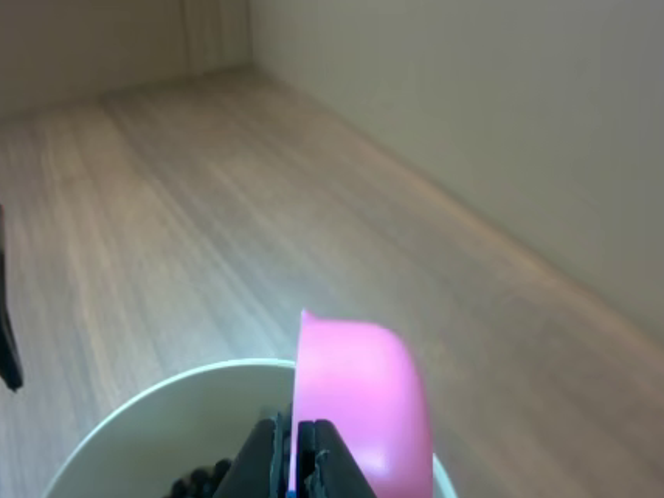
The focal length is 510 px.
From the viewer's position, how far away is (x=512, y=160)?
1.493ft

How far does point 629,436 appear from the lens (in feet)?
1.070

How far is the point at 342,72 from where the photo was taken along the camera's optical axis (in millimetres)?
648

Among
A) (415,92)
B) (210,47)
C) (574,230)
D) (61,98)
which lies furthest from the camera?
(210,47)

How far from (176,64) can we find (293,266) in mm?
518

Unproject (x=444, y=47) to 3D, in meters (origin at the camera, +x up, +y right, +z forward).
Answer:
(0.189, 0.104, 0.482)

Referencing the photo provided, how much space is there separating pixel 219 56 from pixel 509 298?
2.108 feet

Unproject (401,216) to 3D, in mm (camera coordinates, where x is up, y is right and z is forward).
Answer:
(33, 68, 513)

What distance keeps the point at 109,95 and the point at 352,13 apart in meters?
0.420

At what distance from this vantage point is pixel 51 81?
0.720 m

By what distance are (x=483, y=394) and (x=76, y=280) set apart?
0.357 m

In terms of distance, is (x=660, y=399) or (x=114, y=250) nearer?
(x=660, y=399)

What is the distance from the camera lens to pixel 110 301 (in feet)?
1.384

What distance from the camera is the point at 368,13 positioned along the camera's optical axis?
563 millimetres

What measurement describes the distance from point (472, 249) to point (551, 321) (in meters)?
0.099

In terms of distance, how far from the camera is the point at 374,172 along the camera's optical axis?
0.581 meters

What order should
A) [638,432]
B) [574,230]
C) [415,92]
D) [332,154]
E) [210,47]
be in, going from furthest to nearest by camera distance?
[210,47] → [332,154] → [415,92] → [574,230] → [638,432]

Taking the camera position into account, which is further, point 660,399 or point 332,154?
point 332,154

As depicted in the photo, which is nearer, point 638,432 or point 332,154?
point 638,432

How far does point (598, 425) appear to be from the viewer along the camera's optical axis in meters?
0.332

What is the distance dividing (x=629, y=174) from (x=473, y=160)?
151mm

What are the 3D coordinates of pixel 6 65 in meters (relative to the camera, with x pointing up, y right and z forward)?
(0.259, -0.459, 0.680)

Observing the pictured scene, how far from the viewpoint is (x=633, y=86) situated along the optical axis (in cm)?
34.6
